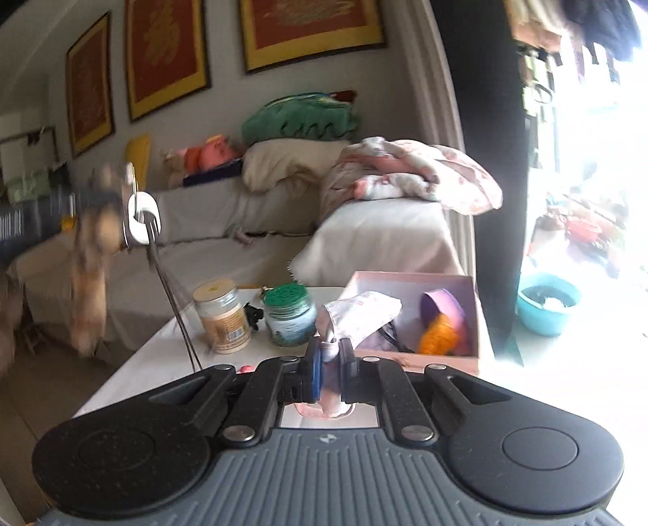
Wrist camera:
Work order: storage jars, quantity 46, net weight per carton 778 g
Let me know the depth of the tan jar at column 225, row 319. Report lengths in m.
Around 0.427m.
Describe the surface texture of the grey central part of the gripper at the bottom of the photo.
Parallel raised ridges
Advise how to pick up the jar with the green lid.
Grip it gently around its sides, keeping it upright
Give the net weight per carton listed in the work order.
778 g
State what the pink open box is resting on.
The pink open box is on the white table.
